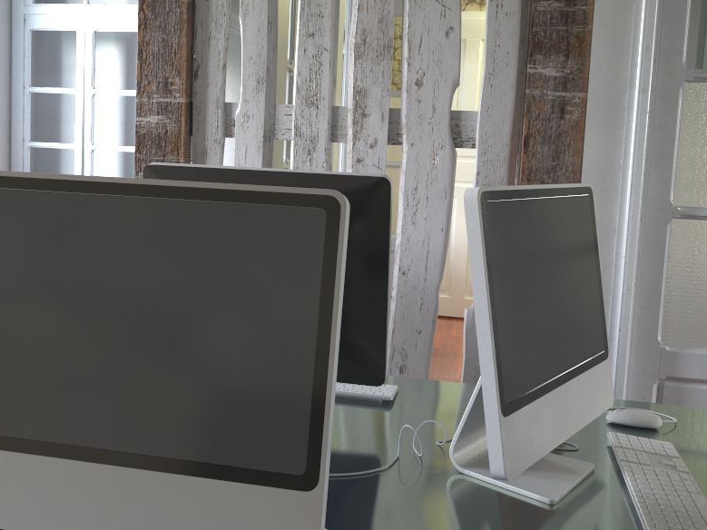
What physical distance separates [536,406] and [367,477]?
11.7 inches

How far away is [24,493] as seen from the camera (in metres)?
0.93

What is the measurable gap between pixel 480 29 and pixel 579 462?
489 cm

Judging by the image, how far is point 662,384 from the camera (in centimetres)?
256

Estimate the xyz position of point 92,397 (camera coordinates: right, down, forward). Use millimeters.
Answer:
(-301, 153, 923)

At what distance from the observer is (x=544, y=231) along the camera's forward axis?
4.32 feet

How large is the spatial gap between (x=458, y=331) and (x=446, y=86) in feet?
11.1

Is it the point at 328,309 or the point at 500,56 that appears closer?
the point at 328,309

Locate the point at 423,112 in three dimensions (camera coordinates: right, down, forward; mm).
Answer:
(223, -489, 2555)

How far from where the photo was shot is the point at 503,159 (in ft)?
8.31

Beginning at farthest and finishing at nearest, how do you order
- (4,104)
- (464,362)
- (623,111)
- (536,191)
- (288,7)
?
(4,104)
(288,7)
(464,362)
(623,111)
(536,191)

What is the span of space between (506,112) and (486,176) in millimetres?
207

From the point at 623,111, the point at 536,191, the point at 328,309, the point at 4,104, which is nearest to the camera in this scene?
the point at 328,309

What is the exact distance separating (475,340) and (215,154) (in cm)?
106

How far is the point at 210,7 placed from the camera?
8.61 ft

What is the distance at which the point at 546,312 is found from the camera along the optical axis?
51.3 inches

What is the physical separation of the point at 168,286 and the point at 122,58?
5.97 meters

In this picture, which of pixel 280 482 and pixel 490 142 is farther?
pixel 490 142

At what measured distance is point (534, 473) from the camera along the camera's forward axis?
53.6 inches

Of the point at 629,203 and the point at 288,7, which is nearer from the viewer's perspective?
the point at 629,203

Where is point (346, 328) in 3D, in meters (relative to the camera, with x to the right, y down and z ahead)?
(-0.01, 0.12, 1.54)

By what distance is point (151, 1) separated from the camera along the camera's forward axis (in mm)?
2617

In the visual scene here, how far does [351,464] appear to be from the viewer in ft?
4.51
